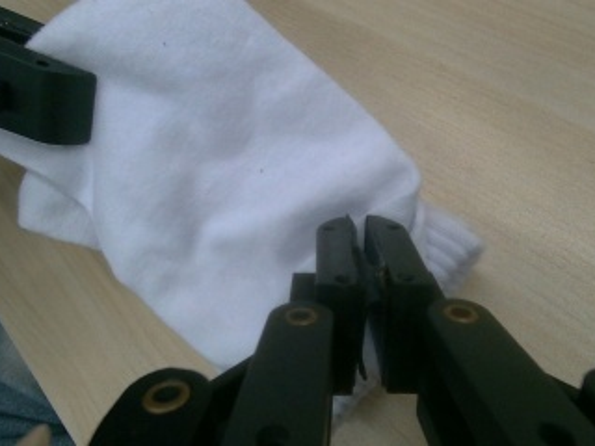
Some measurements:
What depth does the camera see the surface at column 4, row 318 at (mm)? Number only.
191
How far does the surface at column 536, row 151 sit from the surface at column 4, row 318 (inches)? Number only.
8.9
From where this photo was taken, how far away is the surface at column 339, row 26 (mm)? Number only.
153
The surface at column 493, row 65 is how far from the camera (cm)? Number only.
12.6
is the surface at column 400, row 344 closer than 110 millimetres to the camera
Yes.
